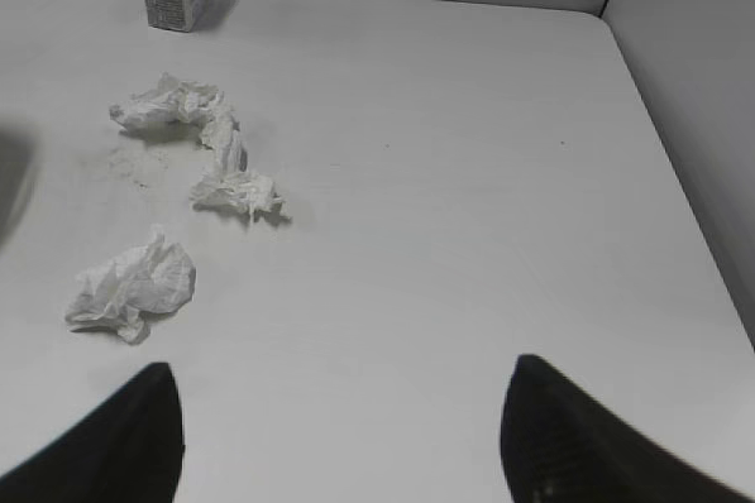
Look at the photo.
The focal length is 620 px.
Q: Is the long strung-out wad at x=223, y=137 right of the gripper or left of it?
A: left
Q: What distance is the long strung-out wad at x=223, y=137 from the camera at?
A: 17.7 in
Q: Q: lateral offset of the separate wad at x=132, y=284 from the end effector's fingertips.
A: left: 4.6 in
